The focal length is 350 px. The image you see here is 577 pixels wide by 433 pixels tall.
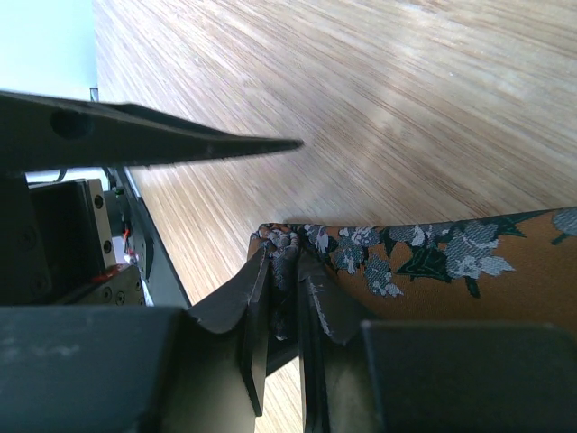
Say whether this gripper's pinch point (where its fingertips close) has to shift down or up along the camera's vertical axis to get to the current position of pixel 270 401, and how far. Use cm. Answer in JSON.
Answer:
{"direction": "down", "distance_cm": 9.3}

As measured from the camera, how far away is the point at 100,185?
0.531 feet

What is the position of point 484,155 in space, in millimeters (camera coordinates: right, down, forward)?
(49, -15, 88)

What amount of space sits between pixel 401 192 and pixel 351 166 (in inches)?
0.93

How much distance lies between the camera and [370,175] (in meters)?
0.120

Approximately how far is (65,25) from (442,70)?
25.67 inches

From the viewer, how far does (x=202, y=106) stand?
0.758 ft

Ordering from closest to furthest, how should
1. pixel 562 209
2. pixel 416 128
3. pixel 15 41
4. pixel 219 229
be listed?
pixel 562 209, pixel 416 128, pixel 219 229, pixel 15 41

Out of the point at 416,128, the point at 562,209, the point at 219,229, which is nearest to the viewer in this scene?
the point at 562,209

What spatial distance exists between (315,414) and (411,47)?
0.325 ft

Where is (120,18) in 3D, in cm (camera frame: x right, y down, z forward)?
(-18.3, -21.4, 37.8)

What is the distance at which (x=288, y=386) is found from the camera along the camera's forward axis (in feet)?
0.616

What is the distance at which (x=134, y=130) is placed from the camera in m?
0.104

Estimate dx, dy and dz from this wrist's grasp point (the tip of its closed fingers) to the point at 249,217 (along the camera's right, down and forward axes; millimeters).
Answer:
(-20, -17, 50)

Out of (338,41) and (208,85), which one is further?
(208,85)

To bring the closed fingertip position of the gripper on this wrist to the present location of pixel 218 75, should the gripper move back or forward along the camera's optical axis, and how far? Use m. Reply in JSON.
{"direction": "forward", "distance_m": 0.056}

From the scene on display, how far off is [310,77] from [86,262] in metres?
0.126

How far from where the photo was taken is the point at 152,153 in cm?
10.7

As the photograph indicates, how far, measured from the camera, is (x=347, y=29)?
0.119m

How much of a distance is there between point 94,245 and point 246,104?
0.100 m

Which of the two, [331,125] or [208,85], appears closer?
[331,125]

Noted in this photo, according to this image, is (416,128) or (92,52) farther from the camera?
(92,52)

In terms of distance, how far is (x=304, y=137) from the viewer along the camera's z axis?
0.484 ft

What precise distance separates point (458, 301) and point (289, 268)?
56 mm

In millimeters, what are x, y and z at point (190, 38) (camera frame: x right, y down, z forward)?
(-65, -117, 231)

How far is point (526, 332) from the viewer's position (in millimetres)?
34

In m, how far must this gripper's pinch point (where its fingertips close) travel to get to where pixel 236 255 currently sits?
0.079
